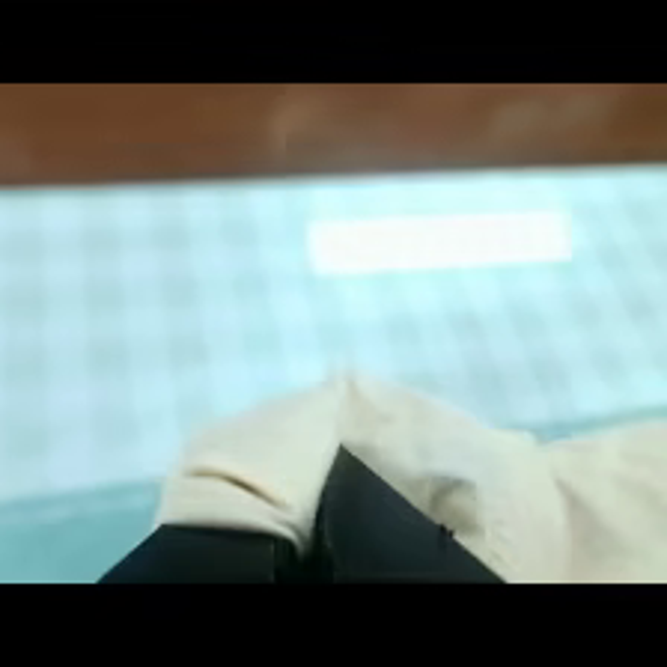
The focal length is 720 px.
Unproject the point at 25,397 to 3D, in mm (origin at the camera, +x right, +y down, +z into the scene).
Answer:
(-261, 48, 653)

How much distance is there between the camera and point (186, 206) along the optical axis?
31.30 inches

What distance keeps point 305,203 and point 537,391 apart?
1.093 ft

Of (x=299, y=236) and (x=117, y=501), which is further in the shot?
(x=299, y=236)

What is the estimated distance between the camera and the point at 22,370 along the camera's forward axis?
2.182 ft

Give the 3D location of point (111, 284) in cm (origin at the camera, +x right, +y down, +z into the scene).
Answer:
(-20.3, -6.2, 72.8)

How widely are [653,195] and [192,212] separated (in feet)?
1.967

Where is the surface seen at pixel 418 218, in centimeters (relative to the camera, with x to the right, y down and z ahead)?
(12.7, -14.9, 84.6)

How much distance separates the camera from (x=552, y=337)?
2.614 ft

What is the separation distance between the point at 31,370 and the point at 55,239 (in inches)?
6.05

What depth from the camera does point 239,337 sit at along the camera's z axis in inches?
28.81

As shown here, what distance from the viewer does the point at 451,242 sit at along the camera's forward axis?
2.756 feet

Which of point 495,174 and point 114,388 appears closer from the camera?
point 114,388

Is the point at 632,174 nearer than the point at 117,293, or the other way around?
the point at 117,293

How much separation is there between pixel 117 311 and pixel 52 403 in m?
0.114

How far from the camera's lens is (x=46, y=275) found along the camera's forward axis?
0.720 metres

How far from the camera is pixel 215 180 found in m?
0.819

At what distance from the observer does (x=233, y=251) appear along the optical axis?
77.6 cm

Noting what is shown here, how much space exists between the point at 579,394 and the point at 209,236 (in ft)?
1.420

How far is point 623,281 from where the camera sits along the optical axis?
85.4cm

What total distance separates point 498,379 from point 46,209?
0.513m
